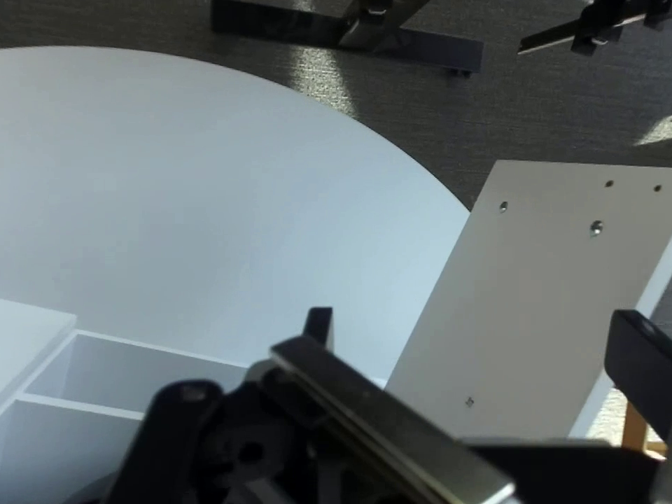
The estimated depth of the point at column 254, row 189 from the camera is 51.5 cm.
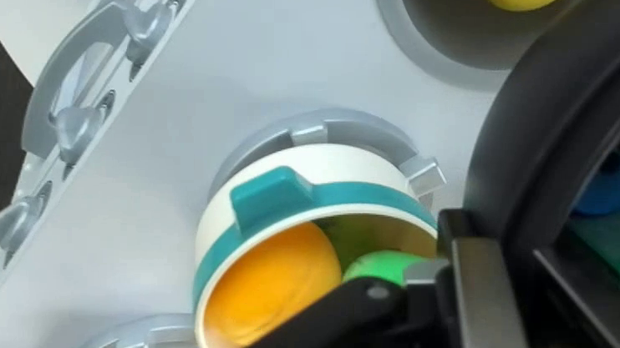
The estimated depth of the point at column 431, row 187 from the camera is 34.7 cm.
